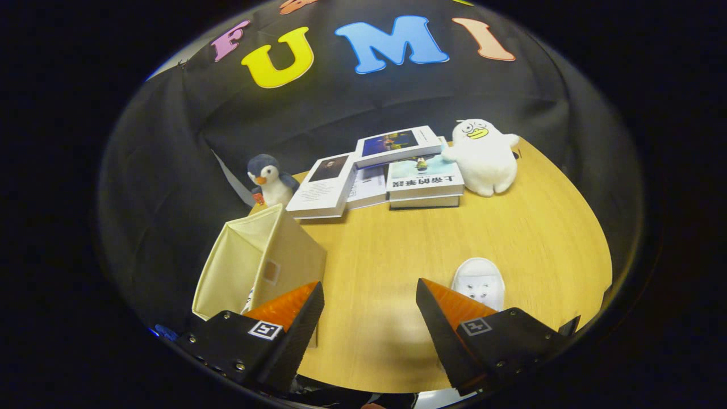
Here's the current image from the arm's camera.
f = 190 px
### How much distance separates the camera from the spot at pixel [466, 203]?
about 37.9 cm

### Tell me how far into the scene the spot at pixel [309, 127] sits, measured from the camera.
about 68.6 cm

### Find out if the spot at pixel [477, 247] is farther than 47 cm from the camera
no

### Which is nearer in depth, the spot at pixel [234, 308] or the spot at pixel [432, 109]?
the spot at pixel [234, 308]

